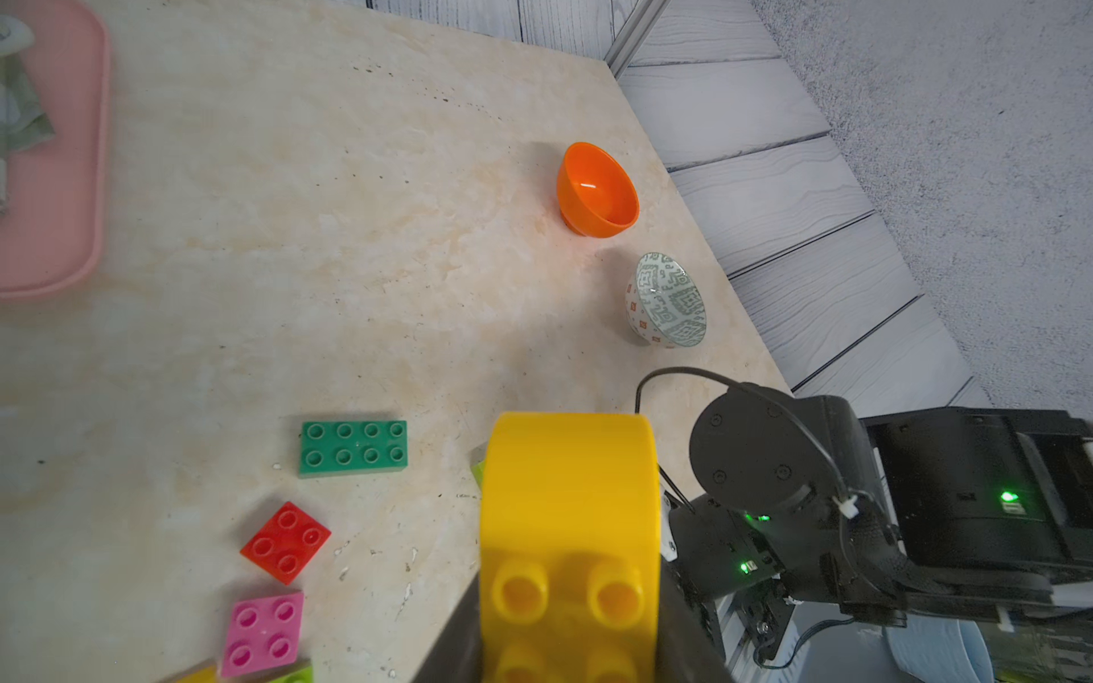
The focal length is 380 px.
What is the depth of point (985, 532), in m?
0.162
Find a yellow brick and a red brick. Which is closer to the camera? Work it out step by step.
Yellow brick: pixel (567, 531), depth ≈ 6.8 cm
Red brick: pixel (285, 543), depth ≈ 21.7 cm
Comparison: 6.8 < 21.7
Closer: yellow brick
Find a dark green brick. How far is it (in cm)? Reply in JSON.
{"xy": [354, 448], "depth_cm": 24.8}
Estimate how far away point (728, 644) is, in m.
0.387
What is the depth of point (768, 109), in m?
0.586
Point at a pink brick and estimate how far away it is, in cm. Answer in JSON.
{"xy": [263, 632], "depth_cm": 19.9}
